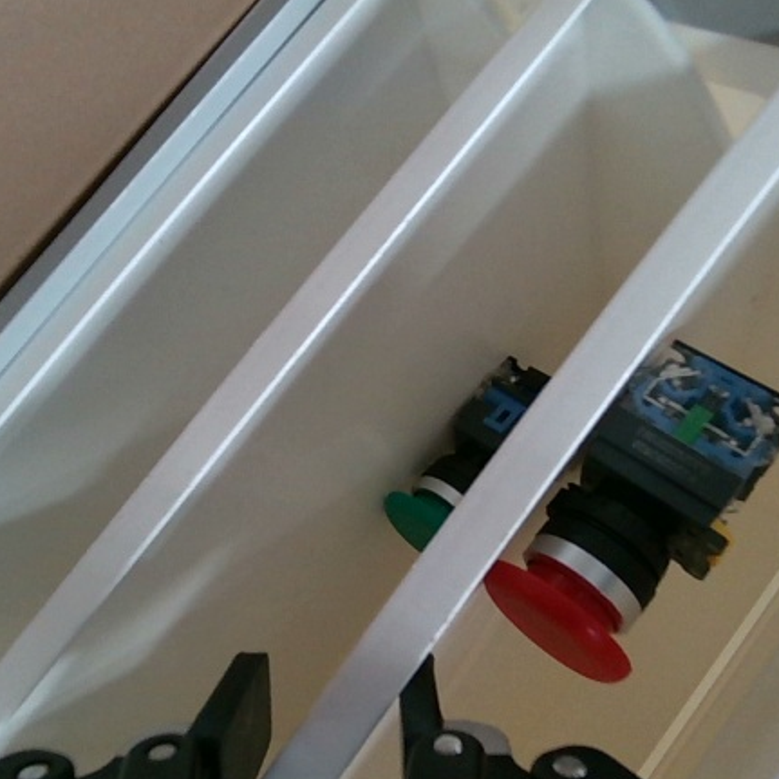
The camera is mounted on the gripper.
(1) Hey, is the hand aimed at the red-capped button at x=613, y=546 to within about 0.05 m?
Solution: No.
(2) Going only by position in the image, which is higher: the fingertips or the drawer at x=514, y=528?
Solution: The drawer at x=514, y=528.
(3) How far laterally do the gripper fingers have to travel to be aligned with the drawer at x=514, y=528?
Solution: Right 3.8 cm.
